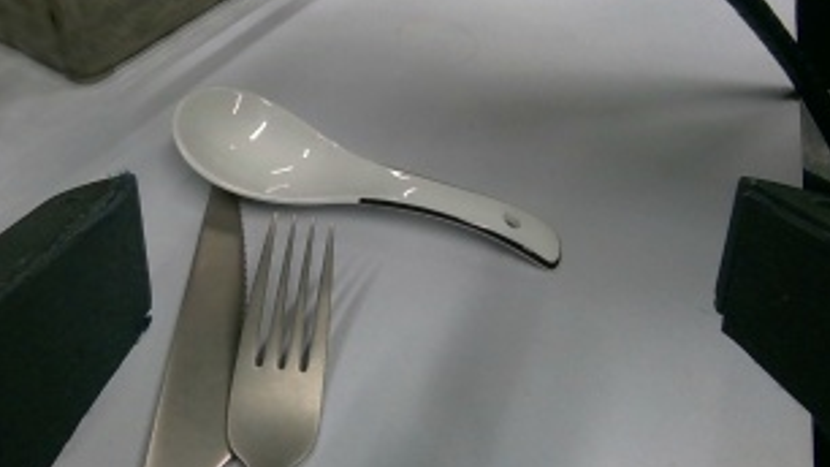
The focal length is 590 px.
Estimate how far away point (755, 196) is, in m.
0.08
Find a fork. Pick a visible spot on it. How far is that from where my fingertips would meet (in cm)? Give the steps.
Where the fingertips would meet: pixel (430, 197), depth ~ 11.4 cm
Fork: pixel (278, 381), depth ~ 15.5 cm
Forward = object depth - fingertip depth = 15.5 - 11.4 = 4.1 cm
Right of the fingertips ~ -3.7 cm
Down from the fingertips ~ 5.2 cm
Distance = sqrt(forward**2 + right**2 + down**2) = sqrt(4.1**2 + (-3.7)**2 + 5.2**2) = 7.6 cm
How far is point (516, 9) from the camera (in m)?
0.32
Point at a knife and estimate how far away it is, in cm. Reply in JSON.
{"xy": [191, 452], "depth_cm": 14.1}
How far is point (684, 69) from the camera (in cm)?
29.8
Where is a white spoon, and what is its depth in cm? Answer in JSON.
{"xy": [250, 145], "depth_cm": 20.5}
